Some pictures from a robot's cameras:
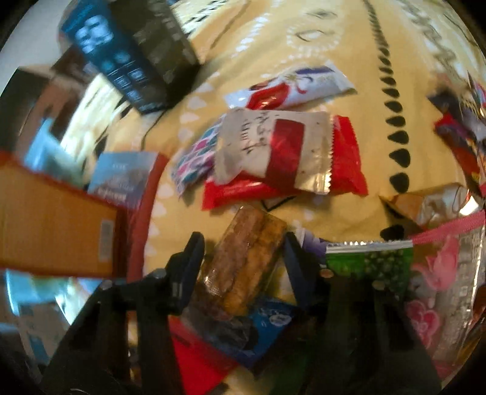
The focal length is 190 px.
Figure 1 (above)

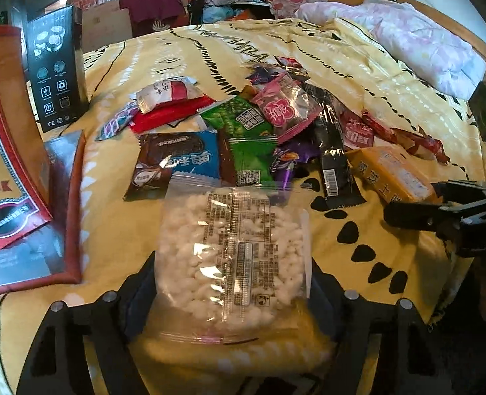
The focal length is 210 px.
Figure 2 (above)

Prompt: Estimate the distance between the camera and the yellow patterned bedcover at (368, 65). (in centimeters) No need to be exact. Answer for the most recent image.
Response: It's about 47 cm away.

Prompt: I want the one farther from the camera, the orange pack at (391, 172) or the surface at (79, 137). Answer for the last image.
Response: Probably the surface at (79, 137).

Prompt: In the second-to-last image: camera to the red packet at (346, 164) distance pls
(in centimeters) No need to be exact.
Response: Roughly 9 cm from the viewpoint.

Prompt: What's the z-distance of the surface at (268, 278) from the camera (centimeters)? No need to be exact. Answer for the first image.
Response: Around 10 cm.

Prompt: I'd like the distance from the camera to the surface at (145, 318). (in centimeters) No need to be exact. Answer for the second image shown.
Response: I'd estimate 7 cm.

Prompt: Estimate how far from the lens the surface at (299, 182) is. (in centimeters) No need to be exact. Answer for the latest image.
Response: Estimated at 16 cm.

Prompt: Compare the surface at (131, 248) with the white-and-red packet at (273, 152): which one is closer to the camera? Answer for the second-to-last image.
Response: The white-and-red packet at (273, 152) is closest.

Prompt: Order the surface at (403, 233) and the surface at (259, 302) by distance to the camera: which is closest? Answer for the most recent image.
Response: That would be the surface at (259, 302).

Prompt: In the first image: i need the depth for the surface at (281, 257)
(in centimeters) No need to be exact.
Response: That's 10 cm.

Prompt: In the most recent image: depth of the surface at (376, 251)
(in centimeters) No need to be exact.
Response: The surface at (376, 251) sits about 11 cm away.

